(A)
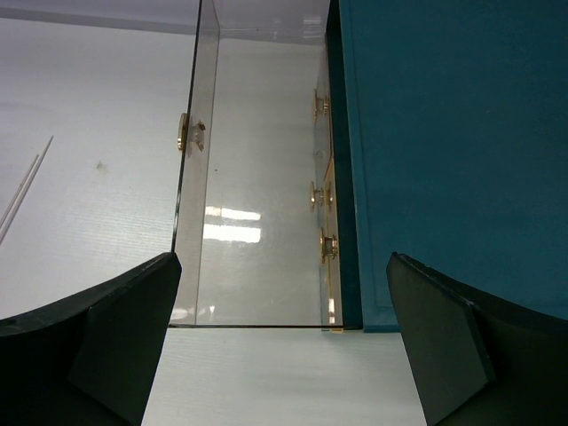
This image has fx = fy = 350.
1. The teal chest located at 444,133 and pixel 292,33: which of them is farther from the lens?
Pixel 292,33, it's more distant.
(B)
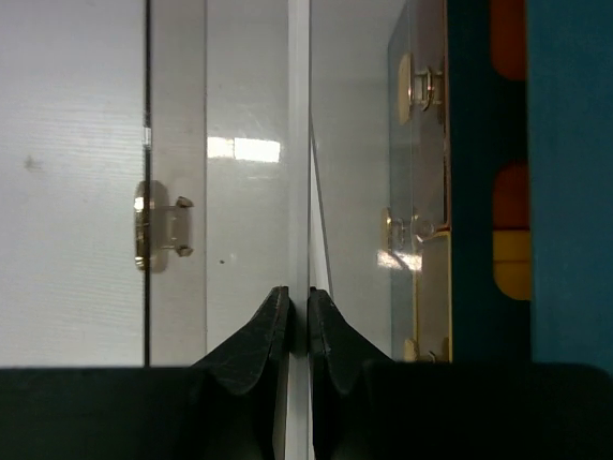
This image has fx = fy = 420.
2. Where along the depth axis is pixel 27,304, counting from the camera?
It's about 36.1cm away.
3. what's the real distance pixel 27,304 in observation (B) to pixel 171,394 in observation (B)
40.4cm
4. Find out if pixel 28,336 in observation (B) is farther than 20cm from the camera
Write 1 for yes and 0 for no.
1
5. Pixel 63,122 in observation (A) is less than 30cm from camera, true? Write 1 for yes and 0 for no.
0
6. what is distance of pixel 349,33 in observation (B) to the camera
It's about 37.1cm away.
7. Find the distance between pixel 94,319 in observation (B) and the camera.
36.2cm or so.
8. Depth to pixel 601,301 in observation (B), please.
Pixel 601,301 in observation (B) sits about 13.5cm away.
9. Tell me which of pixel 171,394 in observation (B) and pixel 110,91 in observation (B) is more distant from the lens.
Looks like pixel 110,91 in observation (B).
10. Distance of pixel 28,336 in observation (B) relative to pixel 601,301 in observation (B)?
Roughly 41.3cm in a straight line.
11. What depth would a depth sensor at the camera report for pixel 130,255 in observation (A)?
46.4cm from the camera.
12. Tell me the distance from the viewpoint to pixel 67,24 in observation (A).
That's 59.1cm.
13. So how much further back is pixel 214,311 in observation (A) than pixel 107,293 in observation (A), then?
My estimate is 34.6cm.
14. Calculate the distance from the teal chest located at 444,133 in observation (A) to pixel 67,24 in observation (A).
Roughly 64.4cm.
